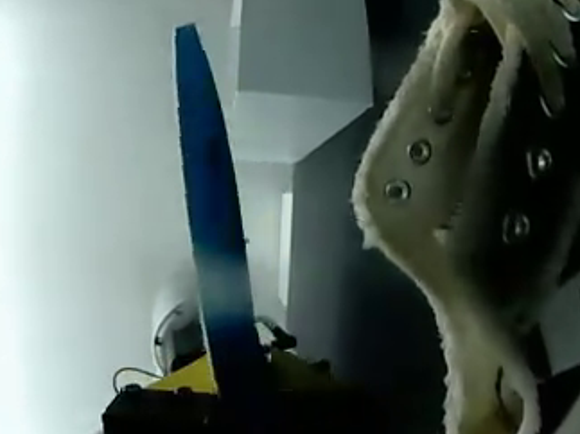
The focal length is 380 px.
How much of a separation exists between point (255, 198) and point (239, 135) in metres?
1.118

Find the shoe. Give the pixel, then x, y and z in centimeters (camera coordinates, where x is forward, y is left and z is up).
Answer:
[537, 185], at (8.0, -6.3, 0.8)

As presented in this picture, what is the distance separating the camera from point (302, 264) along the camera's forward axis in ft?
2.173

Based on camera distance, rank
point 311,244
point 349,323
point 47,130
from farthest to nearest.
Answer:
1. point 47,130
2. point 311,244
3. point 349,323

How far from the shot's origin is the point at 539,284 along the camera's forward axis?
0.273 ft

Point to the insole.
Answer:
[214, 329]

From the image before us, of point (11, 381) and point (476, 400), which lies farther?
point (11, 381)

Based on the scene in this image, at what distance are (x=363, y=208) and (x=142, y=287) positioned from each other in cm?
159.3

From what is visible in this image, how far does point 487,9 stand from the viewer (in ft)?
0.276

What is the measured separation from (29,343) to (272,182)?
1433 millimetres

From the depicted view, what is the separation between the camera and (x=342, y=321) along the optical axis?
44.8 cm

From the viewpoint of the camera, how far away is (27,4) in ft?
4.492

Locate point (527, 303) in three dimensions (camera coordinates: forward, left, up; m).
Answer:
(0.084, -0.063, -0.022)

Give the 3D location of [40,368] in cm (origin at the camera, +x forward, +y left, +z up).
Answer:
(148.4, 122.6, -76.8)

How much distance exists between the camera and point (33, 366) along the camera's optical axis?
4.845 ft

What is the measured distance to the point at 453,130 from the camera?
0.448 feet

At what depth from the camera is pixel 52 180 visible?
57.62 inches

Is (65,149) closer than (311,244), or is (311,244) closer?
(311,244)

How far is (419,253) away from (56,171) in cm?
172.7
